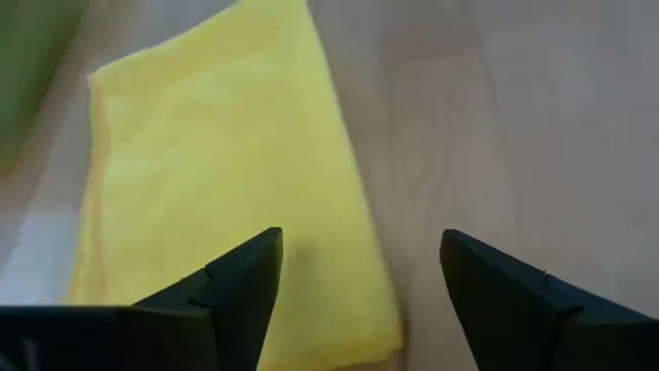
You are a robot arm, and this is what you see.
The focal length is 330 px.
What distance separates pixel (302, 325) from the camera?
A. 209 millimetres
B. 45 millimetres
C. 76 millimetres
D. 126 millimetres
D

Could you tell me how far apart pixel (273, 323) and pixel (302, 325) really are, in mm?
12 millimetres

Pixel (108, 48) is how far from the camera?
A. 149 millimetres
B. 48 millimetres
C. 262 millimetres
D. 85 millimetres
C

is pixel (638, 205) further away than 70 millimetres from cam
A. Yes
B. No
A

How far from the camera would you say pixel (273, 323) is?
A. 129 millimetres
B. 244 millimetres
A

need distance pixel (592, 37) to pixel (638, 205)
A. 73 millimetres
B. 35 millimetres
A

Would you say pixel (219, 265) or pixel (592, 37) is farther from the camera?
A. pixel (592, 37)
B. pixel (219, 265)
A

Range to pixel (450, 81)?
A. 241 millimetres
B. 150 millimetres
B

